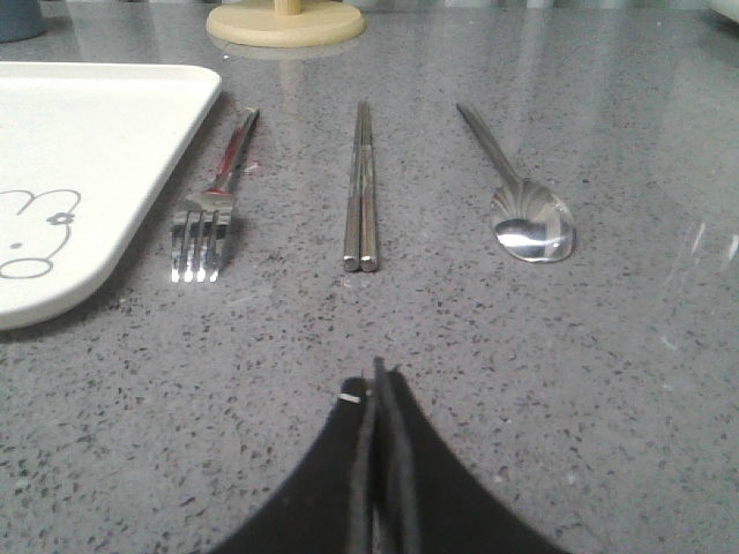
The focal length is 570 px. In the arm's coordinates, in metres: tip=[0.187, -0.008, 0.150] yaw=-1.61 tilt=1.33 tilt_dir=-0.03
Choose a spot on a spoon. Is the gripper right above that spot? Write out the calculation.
Spoon: pixel (520, 195)
Where the gripper would land: (386, 538)
Offset right in the image ≈ 0.070 m
Offset up in the image ≈ 0.173 m
Image right, in the arm's axes = (cos(yaw), sin(yaw)) = (cos(-1.61), sin(-1.61)) = (-0.039, -0.999)
Image up, in the arm's axes = (-sin(yaw), cos(yaw)) = (0.999, -0.039)
Move = offset right × image right + offset up × image up = 0.070 × (-0.039, -0.999) + 0.173 × (0.999, -0.039) = (0.170, -0.077) m
Goal = tip + move = (0.187, -0.008) + (0.170, -0.077) = (0.357, -0.085) m
Distance to move = √(0.170² + (-0.077)²) = 0.187 m
Lined up (within 0.02 m)? 0.187 ≥ 0.02, so no
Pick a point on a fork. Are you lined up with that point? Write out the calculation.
Fork: pixel (214, 214)
Where the gripper would land: (386, 538)
Offset right in the image ≈ -0.069 m
Offset up in the image ≈ 0.135 m
Image right, in the arm's axes = (cos(yaw), sin(yaw)) = (cos(-1.61), sin(-1.61)) = (-0.039, -0.999)
Image up, in the arm's axes = (-sin(yaw), cos(yaw)) = (0.999, -0.039)
Move = offset right × image right + offset up × image up = -0.069 × (-0.039, -0.999) + 0.135 × (0.999, -0.039) = (0.138, 0.064) m
Goal = tip + move = (0.187, -0.008) + (0.138, 0.064) = (0.325, 0.056) m
Distance to move = √(0.138² + 0.064²) = 0.152 m
Lined up (within 0.02 m)? 0.152 ≥ 0.02, so no
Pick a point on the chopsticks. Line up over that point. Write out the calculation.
Chopsticks: pixel (361, 191)
Where the gripper would land: (386, 538)
Offset right in the image ≈ -0.007 m
Offset up in the image ≈ 0.174 m
Image right, in the arm's axes = (cos(yaw), sin(yaw)) = (cos(-1.61), sin(-1.61)) = (-0.039, -0.999)
Image up, in the arm's axes = (-sin(yaw), cos(yaw)) = (0.999, -0.039)
Move = offset right × image right + offset up × image up = -0.007 × (-0.039, -0.999) + 0.174 × (0.999, -0.039) = (0.174, 0.000) m
Goal = tip + move = (0.187, -0.008) + (0.174, 0.000) = (0.361, -0.008) m
Distance to move = √(0.174² + 0.000²) = 0.174 m
Lined up before the move (within 0.02 m)? 0.174 ≥ 0.02, so no
